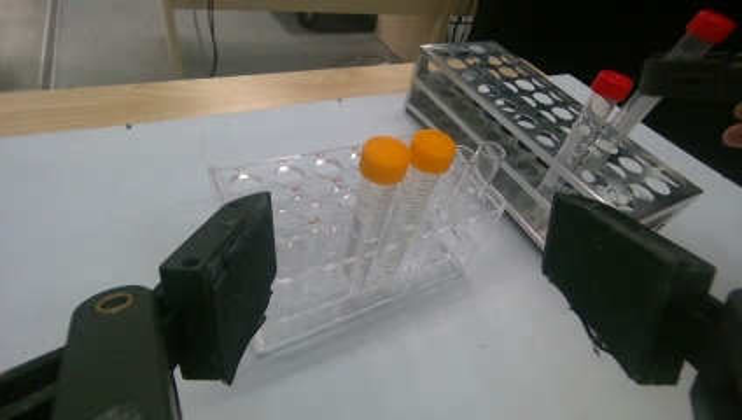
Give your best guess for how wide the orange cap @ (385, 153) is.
~2 cm

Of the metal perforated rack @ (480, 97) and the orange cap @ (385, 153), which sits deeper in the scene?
The metal perforated rack

